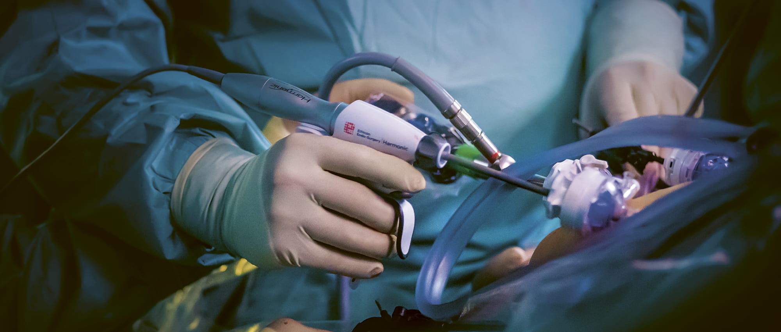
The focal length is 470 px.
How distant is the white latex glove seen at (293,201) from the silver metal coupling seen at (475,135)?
Roughly 0.14 m.

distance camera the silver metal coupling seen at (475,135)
Roughly 0.33 m.

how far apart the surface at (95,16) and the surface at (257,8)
Roughly 0.16 m.

